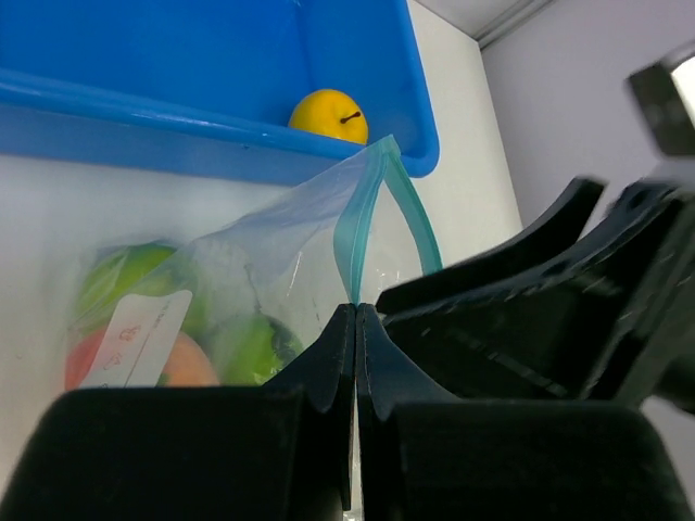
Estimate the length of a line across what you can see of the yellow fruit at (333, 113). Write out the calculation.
Physical size ≈ 7.1 cm
Edge pixels: (296, 105), (366, 121)
Apparent size = √((366 - 296)² + (121 - 105)²) = 72 px
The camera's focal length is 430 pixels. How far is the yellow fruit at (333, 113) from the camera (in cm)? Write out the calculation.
Distance from the camera = focal length × physical size / apparent size = 430 × 7.1 / 72 = 42.4 cm
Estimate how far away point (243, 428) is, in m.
0.033
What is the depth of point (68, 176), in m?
0.304
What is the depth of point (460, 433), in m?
0.032
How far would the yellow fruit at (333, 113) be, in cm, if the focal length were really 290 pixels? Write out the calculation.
Distance from the camera = focal length × physical size / apparent size = 290 × 7.1 / 72 = 28.6 cm
